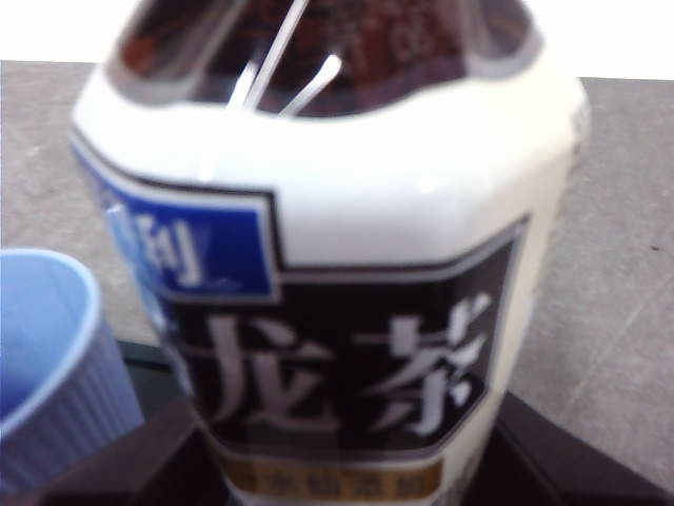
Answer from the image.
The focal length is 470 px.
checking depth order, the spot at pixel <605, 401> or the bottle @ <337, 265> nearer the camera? the bottle @ <337, 265>
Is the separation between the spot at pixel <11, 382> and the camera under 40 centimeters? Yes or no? yes
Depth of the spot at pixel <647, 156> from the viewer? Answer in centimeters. 38.0 centimeters
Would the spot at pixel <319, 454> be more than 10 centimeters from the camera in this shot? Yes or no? no
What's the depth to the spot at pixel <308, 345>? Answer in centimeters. 5.2 centimeters
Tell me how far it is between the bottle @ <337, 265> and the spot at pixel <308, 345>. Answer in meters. 0.011 meters
